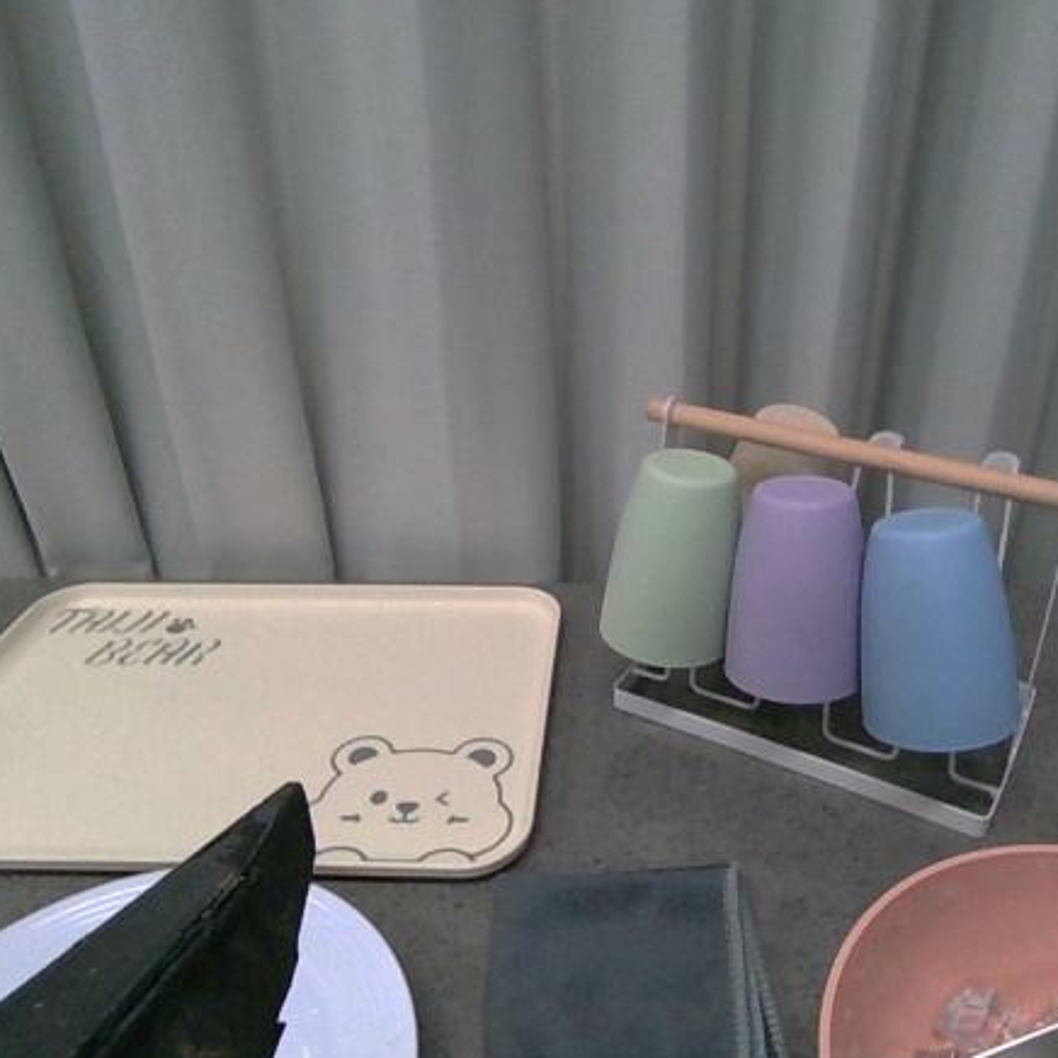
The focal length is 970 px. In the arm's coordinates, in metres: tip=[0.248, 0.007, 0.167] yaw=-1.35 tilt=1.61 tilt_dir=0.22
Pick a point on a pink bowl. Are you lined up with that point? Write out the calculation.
Pink bowl: pixel (974, 969)
Spot straight below the gripper: below the image
Offset right in the image: about 0.129 m
Offset up in the image: about 0.189 m
Image right, in the arm's axes = (cos(yaw), sin(yaw)) = (cos(-1.35), sin(-1.35)) = (0.219, -0.976)
Image up, in the arm's axes = (-sin(yaw), cos(yaw)) = (0.976, 0.219)
Move = offset right * image right + offset up * image up = 0.129 * (0.219, -0.976) + 0.189 * (0.976, 0.219) = (0.213, -0.085) m
New position = tip + move = (0.248, 0.007) + (0.213, -0.085) = (0.461, -0.078) m
Distance to move = sqrt(0.213^2 + (-0.085)^2) = 0.229 m
Lined up (within 0.02 m)? 0.229 >= 0.02, so no
